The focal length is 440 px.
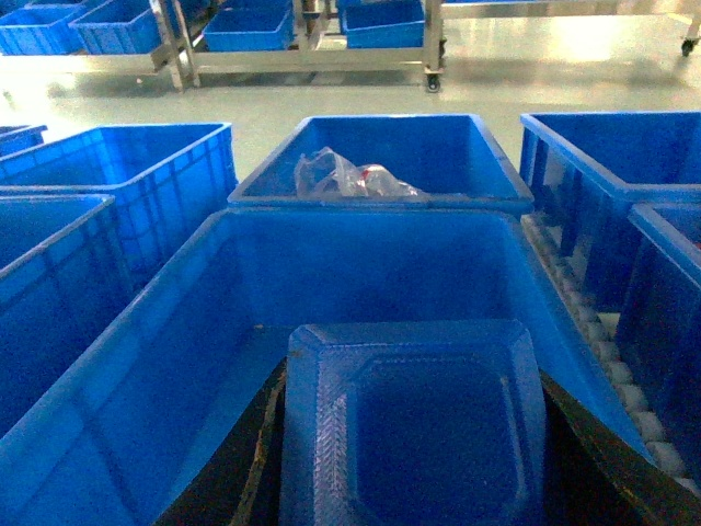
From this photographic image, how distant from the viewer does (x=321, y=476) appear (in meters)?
0.068

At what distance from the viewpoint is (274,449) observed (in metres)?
0.068

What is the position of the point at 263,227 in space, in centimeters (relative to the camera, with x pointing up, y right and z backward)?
(5.3, -10.9, -49.7)

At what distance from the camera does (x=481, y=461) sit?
7.0cm

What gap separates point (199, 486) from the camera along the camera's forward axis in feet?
0.208

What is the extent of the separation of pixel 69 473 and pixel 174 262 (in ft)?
0.618

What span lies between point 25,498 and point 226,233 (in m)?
0.306

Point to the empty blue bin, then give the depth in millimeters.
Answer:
[100,416], 280 millimeters

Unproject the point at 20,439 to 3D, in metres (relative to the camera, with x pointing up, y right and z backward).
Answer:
(-0.085, -0.174, -0.225)

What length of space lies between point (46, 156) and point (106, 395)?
2.455 ft

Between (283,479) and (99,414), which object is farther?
(99,414)

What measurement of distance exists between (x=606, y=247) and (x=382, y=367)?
54.1 cm

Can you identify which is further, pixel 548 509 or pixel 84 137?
pixel 84 137

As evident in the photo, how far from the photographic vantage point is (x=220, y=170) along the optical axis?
2.924ft

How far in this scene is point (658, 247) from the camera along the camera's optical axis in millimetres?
402

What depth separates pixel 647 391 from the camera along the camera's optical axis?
1.467 feet

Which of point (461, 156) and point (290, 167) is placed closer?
point (290, 167)

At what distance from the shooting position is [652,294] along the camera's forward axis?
17.10 inches
